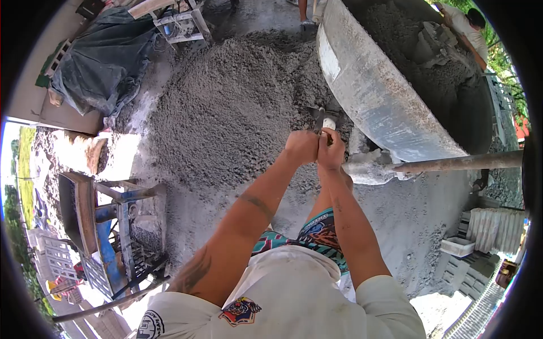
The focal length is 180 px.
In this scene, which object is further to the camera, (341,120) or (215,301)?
(341,120)

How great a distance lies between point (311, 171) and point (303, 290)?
3.773 ft

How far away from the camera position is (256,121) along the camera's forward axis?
4.115 ft

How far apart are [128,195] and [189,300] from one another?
1.266 metres

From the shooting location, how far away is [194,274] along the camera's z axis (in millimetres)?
217

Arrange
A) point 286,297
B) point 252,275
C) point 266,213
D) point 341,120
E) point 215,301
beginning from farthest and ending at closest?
point 341,120 → point 252,275 → point 266,213 → point 286,297 → point 215,301

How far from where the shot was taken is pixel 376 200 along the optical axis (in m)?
1.500

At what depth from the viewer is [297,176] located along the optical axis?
1.409m

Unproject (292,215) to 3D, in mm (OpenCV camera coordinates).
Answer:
(199, 351, 1490)

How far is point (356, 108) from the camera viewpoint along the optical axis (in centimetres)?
78.9

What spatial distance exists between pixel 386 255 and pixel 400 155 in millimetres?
1241

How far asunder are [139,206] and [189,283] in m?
1.986

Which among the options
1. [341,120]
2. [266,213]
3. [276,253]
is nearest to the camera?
[266,213]

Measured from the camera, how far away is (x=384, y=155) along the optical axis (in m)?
0.869

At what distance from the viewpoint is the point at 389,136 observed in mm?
729

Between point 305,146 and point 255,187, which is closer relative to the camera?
point 255,187

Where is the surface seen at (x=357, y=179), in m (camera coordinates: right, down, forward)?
(0.602, 0.026, 1.094)

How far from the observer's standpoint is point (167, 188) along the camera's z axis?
1.526 meters

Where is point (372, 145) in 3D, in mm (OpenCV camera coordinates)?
(664, -193, 979)

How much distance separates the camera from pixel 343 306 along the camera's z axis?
214 mm

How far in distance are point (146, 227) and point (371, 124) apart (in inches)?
89.67

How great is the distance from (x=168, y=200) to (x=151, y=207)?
278mm

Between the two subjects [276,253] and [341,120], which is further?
[341,120]
